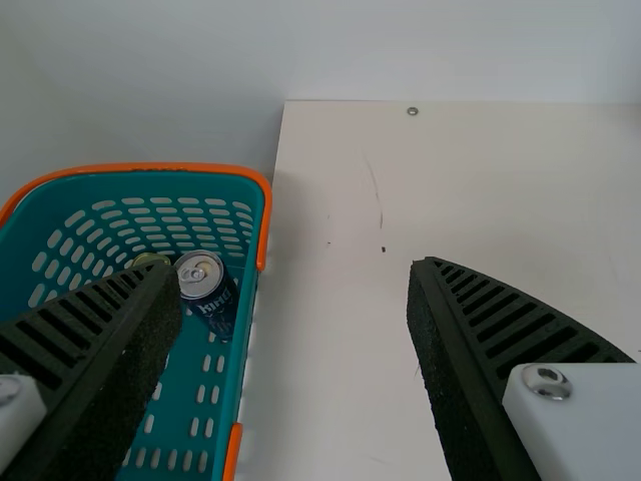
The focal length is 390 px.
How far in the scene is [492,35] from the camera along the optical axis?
432 mm

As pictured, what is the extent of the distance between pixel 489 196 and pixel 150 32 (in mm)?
433

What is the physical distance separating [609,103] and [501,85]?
0.480 ft

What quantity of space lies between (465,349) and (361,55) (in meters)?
0.447

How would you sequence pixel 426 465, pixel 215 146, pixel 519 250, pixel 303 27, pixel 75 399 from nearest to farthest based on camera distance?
pixel 75 399, pixel 426 465, pixel 519 250, pixel 303 27, pixel 215 146

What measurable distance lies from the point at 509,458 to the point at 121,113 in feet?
2.051

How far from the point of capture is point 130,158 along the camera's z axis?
0.640 meters

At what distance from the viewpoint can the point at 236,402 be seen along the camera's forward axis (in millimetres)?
300

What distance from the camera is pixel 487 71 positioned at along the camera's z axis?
47.0 centimetres

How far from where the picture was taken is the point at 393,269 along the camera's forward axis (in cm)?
39.9

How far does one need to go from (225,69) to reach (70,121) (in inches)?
9.98

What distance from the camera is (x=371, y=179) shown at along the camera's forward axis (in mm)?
455

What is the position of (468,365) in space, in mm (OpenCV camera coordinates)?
(30, 27, 79)

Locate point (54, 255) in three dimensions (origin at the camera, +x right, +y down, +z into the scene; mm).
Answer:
(-291, 23, 423)

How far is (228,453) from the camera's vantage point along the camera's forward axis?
26.4cm

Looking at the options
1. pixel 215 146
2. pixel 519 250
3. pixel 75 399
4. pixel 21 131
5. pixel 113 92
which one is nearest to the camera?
pixel 75 399

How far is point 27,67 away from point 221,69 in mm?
242

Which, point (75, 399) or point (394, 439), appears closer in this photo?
point (75, 399)

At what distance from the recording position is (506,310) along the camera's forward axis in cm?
9.0

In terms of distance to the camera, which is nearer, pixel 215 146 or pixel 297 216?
pixel 297 216

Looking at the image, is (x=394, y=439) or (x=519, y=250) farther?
(x=519, y=250)

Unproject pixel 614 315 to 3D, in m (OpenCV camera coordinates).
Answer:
(0.278, 0.076, 0.365)

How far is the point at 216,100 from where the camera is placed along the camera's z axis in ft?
1.743
